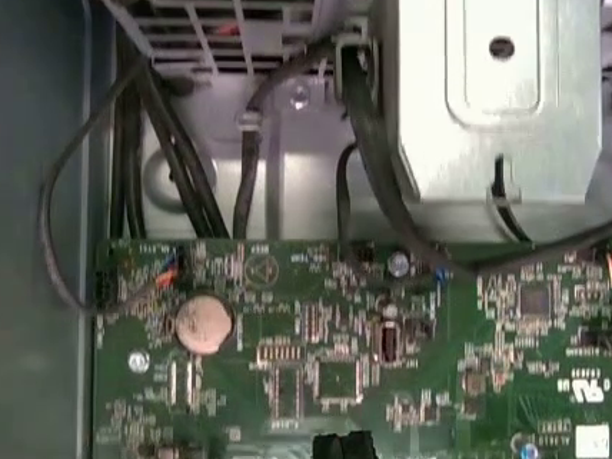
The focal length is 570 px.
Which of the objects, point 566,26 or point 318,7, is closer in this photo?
point 566,26

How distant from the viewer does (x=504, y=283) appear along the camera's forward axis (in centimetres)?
21.3

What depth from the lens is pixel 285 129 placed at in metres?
0.224

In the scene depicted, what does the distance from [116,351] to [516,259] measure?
149 millimetres

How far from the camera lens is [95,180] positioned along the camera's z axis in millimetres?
211

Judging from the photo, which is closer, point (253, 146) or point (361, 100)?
point (361, 100)

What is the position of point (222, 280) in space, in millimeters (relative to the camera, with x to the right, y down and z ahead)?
(-31, 19, 209)

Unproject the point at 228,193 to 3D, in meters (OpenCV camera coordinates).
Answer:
(-0.031, -0.014, 0.225)

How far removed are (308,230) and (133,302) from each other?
7.1 cm

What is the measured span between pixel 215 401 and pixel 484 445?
0.101m

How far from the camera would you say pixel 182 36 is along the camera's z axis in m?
0.175

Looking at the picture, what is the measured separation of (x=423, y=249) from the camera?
0.160 metres

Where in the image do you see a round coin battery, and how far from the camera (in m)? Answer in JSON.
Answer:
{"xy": [206, 323], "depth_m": 0.201}

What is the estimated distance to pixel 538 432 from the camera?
0.212 metres

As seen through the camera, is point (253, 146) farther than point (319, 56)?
Yes

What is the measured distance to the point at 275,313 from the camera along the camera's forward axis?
20.9 cm

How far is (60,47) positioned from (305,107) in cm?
9.0

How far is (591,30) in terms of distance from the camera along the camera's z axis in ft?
0.431
